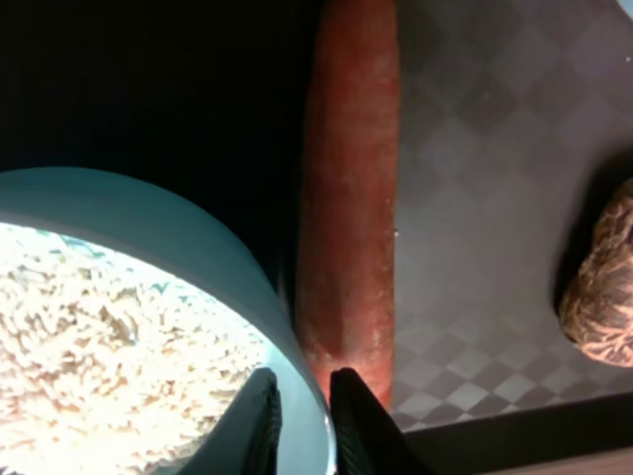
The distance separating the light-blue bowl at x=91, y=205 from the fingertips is 5.8 cm.
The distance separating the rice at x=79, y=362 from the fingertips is 5.8 cm.
